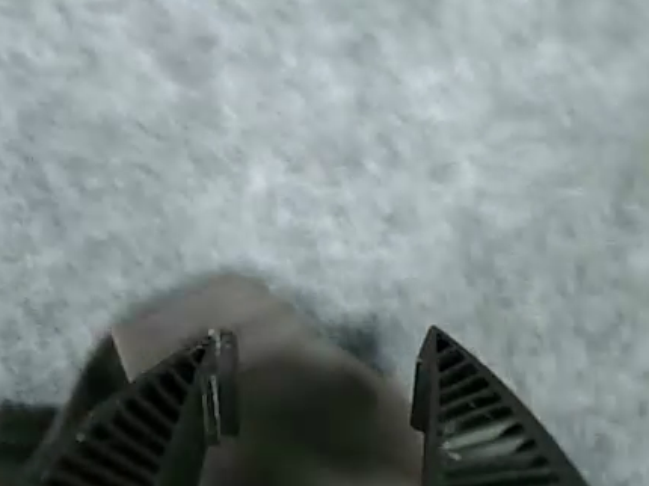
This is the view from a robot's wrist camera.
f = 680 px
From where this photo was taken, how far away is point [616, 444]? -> approx. 17.0 centimetres
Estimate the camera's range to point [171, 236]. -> approx. 13.9 centimetres
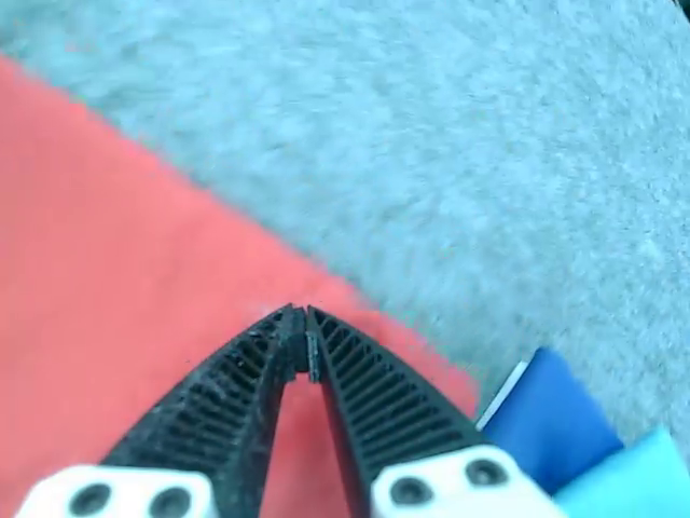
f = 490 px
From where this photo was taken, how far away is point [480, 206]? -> approx. 20.9 centimetres
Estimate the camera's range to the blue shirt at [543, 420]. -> approx. 17.9 centimetres
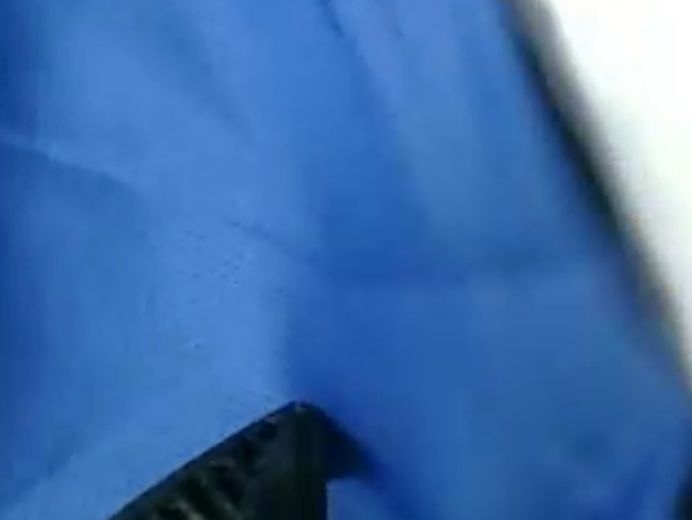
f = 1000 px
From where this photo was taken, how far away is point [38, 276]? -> approx. 13.0 centimetres
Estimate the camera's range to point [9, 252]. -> approx. 13.0 centimetres
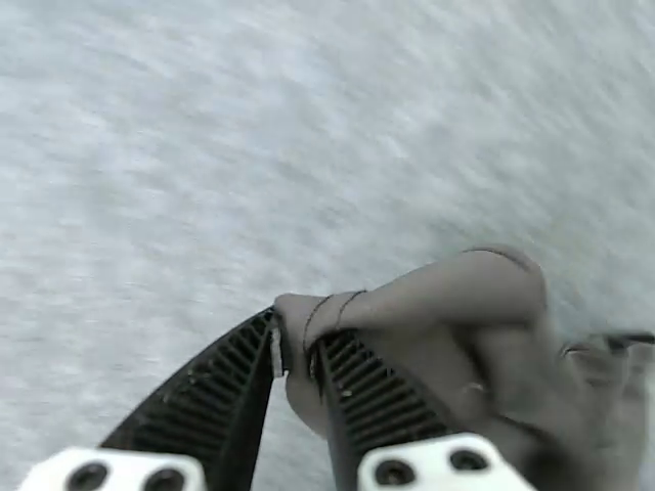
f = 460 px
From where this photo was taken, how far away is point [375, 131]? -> approx. 25.1 centimetres
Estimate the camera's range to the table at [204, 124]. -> approx. 24.9 centimetres
